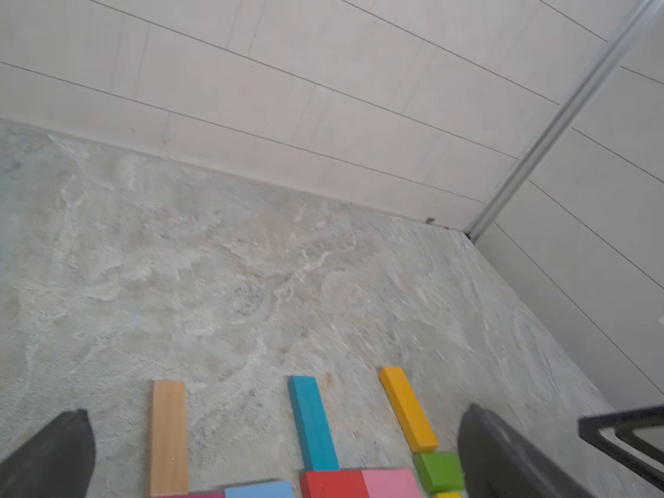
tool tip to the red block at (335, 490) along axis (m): 0.140
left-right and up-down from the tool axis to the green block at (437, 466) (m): right: 0.165 / down: 0.325
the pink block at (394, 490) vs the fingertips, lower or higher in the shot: lower
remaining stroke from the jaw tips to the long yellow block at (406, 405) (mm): 240
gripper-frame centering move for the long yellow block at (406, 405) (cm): right: 14.6 / down: 30.9
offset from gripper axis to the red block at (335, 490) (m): right: 0.051 / down: 0.282
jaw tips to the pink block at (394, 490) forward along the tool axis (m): 0.153
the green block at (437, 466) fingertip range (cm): 40.9
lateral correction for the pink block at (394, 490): right
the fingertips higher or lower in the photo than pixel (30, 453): higher
